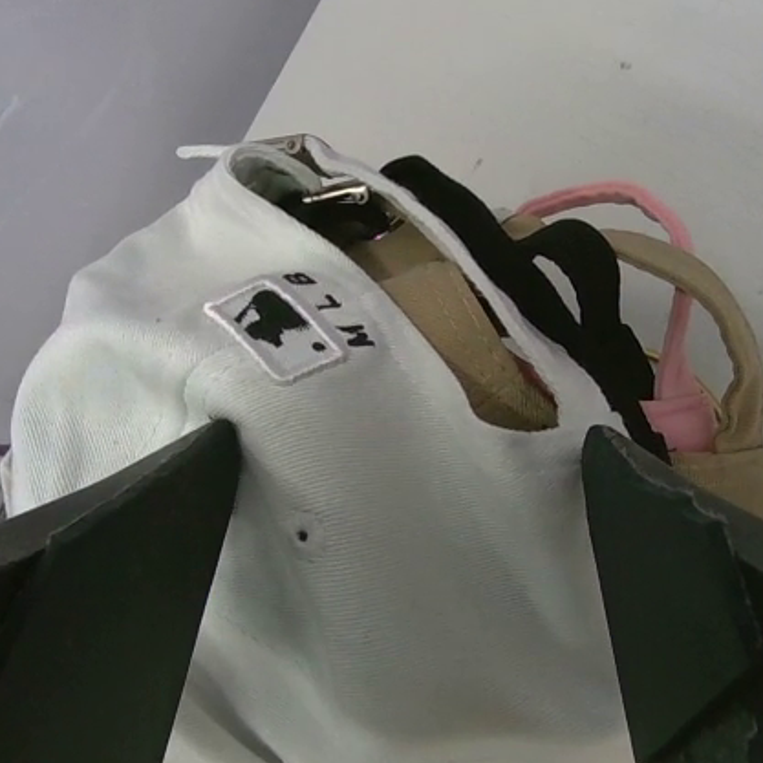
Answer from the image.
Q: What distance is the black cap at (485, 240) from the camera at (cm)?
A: ~17.2 centimeters.
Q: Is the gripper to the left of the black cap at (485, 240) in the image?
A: Yes.
